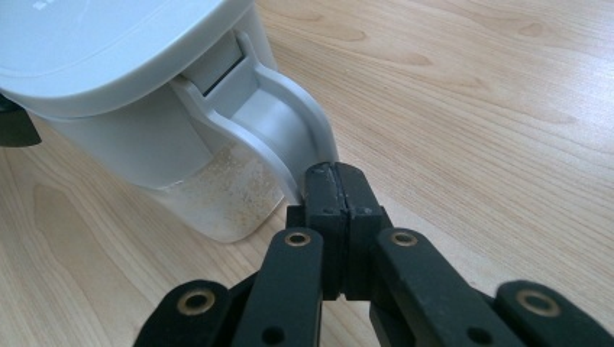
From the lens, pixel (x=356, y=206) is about 0.081 metres away.
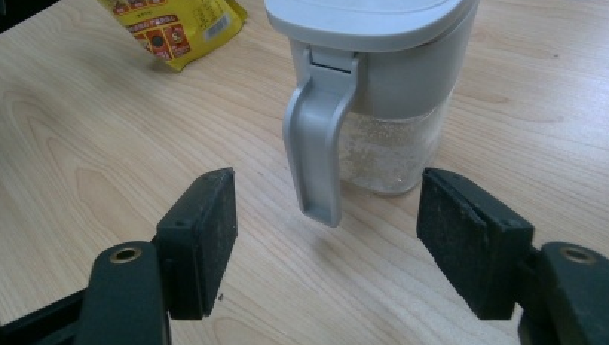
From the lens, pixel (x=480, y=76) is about 0.238 metres away.
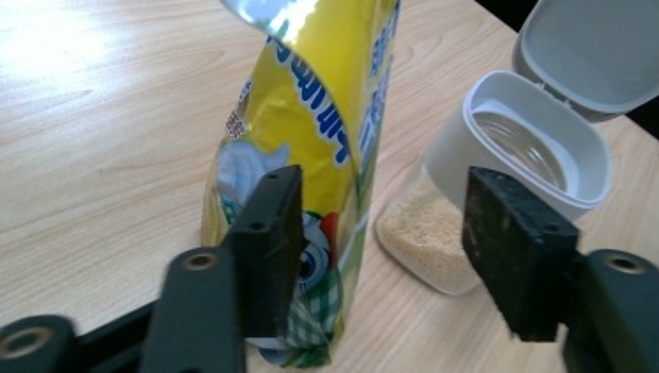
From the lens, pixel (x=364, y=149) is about 0.117 metres away.
